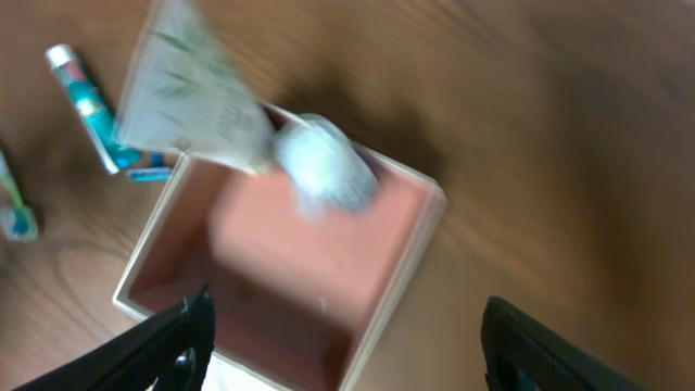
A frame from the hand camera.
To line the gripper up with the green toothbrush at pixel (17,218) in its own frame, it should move 0.328m to the left and 0.096m down.
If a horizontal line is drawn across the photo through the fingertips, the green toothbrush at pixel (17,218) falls above it.
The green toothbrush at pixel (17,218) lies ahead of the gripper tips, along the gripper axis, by 0.233m.
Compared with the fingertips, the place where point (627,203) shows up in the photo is higher.
